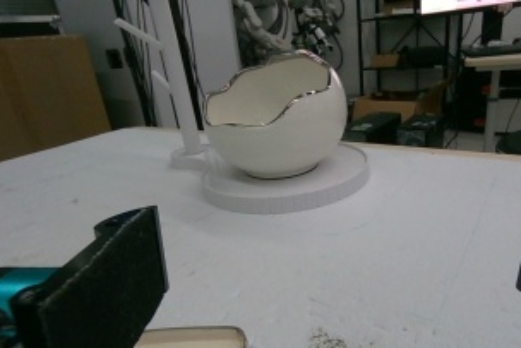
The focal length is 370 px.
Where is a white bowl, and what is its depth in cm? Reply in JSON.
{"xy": [263, 96], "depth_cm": 38.7}
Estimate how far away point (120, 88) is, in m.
2.243
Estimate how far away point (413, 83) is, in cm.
288.2
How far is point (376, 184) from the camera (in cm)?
34.3
